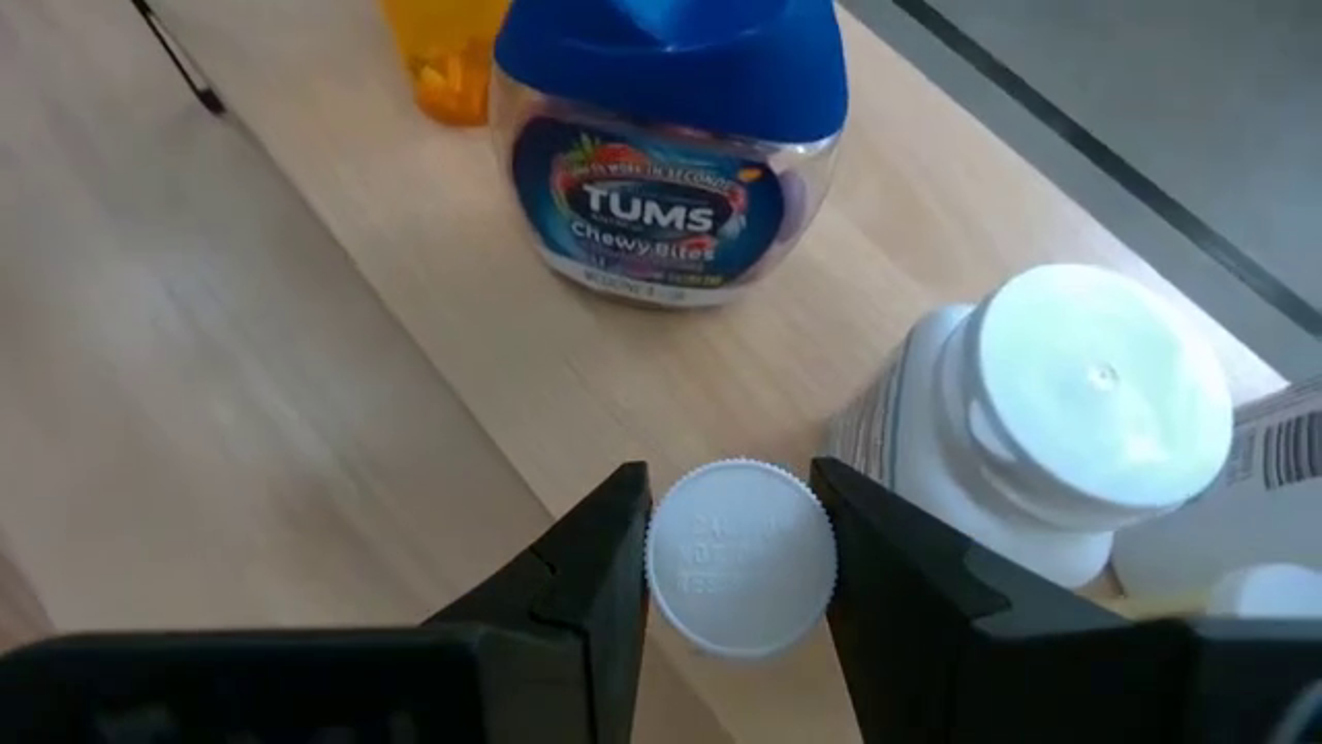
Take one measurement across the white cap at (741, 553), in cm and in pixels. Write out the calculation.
Actual size ≈ 2.6 cm
Edges: (741, 459), (741, 658)
Size in the image = 658 − 459 = 199 px
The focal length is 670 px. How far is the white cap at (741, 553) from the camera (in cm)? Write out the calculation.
Depth = focal length × actual size / size in the image = 670 × 2.6 / 199 = 8.8 cm
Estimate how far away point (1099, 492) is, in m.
0.092
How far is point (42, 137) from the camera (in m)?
0.232
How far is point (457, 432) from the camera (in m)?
0.207
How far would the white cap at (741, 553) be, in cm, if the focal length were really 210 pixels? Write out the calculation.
Depth = focal length × actual size / size in the image = 210 × 2.6 / 199 = 2.7 cm
